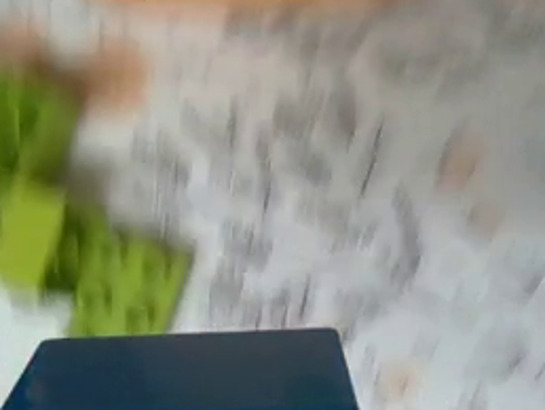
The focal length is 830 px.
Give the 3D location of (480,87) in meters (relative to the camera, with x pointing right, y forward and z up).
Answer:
(0.061, 0.258, 0.034)

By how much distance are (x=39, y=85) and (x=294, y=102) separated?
0.092 metres

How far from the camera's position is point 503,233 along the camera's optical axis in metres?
0.249

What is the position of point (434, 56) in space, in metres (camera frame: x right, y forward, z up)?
(0.048, 0.263, 0.044)

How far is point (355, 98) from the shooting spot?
10.46 inches

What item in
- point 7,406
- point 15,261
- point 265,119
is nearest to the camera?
point 7,406

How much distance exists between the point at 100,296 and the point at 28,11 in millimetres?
110

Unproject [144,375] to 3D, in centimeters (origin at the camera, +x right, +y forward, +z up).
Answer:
(-1.2, 7.6, -1.6)

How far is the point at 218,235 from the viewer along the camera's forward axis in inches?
10.54

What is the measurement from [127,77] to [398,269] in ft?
0.366

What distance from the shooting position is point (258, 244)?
0.264 meters

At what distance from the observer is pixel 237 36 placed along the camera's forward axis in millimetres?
278

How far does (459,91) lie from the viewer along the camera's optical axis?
25.9 cm

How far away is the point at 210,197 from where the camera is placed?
271 millimetres

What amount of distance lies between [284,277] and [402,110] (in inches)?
2.45

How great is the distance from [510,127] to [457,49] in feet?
0.095

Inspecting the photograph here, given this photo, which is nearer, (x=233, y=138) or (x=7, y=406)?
(x=7, y=406)

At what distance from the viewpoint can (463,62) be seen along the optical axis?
0.855 feet

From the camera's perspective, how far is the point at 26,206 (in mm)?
250

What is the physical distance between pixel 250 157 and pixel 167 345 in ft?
0.620

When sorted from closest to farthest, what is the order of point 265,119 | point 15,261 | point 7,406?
point 7,406 < point 15,261 < point 265,119
